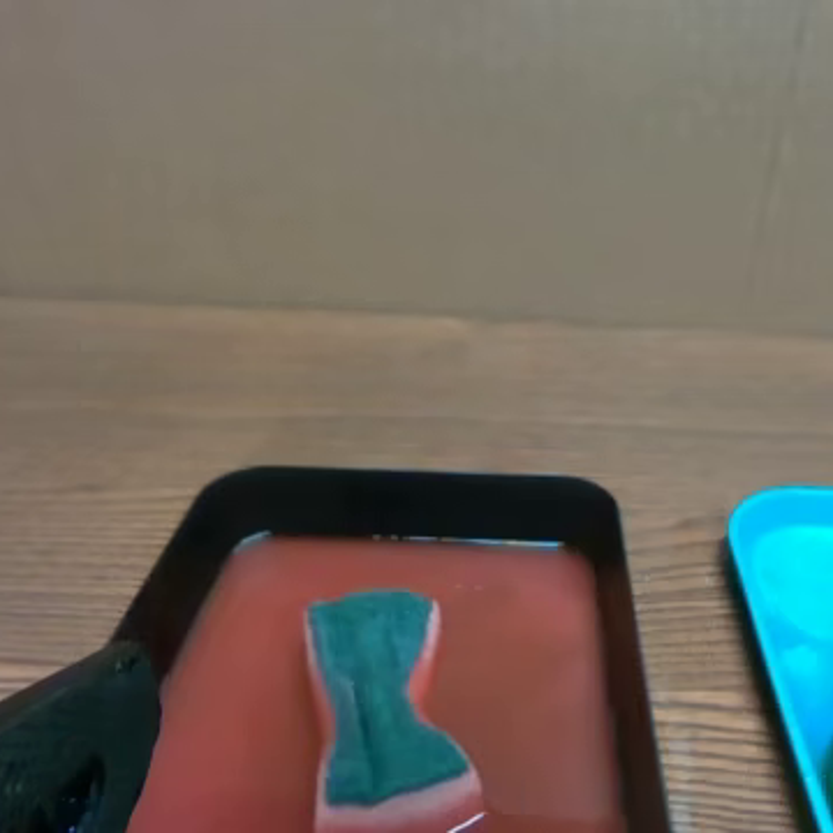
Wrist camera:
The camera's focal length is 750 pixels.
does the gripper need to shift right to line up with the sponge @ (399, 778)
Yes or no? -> No.
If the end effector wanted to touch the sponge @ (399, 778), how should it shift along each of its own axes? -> Left by 3.8cm, down by 12.9cm, forward by 8.7cm.
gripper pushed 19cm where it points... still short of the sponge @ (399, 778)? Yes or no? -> No.
